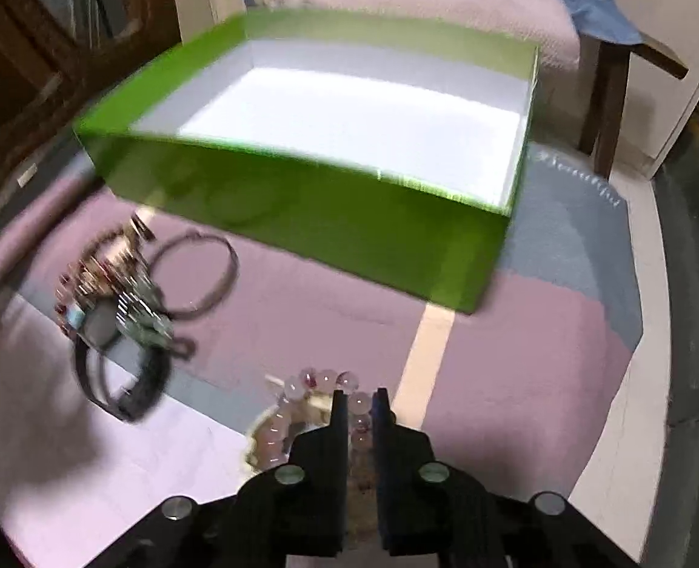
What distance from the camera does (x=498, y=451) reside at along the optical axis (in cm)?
13.9

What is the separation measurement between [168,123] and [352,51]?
169mm

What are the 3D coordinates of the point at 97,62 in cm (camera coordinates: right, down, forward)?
(-21.5, -19.3, 22.2)

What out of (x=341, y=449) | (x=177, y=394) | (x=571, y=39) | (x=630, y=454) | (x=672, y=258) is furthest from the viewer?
(x=672, y=258)

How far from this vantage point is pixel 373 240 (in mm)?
159

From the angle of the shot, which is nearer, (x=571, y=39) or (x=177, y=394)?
(x=177, y=394)

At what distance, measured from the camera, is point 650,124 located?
0.729 meters

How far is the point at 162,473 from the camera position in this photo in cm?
14.2

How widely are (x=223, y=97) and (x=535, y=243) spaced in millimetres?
294

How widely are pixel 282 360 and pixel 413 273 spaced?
7.3 cm

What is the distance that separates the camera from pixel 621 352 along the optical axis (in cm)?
17.9

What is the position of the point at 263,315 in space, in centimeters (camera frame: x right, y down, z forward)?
(-4.3, 1.5, 18.4)

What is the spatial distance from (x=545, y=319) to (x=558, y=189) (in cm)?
10.3

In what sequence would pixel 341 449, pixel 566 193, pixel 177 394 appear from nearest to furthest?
pixel 341 449 < pixel 177 394 < pixel 566 193

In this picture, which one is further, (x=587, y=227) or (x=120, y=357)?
(x=587, y=227)

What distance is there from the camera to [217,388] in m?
0.164

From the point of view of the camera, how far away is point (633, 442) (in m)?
0.492

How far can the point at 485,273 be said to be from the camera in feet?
0.478

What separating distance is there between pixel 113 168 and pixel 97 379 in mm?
138

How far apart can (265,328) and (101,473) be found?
4.67 inches

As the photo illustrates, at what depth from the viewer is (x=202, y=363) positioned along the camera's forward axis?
171mm

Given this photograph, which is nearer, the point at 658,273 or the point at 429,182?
the point at 429,182

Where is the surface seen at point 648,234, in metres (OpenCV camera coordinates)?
(0.787, -0.147, 0.750)
